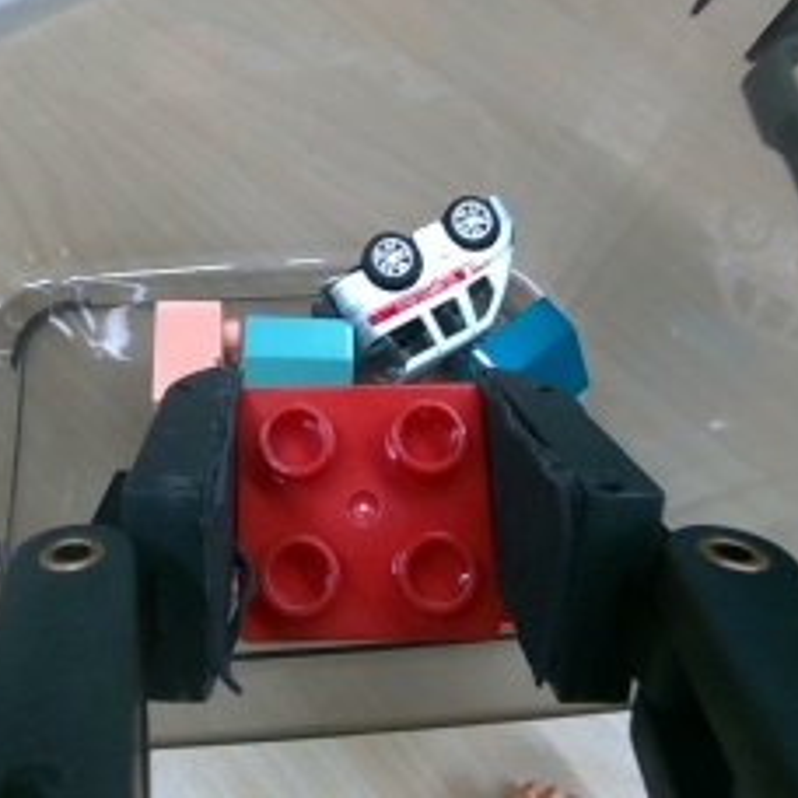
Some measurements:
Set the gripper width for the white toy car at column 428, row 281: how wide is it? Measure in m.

0.038

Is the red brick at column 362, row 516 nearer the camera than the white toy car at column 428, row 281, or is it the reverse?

red brick

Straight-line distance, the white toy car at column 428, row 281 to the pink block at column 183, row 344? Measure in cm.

7.3

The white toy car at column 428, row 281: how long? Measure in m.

0.055

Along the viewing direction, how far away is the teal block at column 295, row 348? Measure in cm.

21.7

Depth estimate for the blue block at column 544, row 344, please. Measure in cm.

22.2

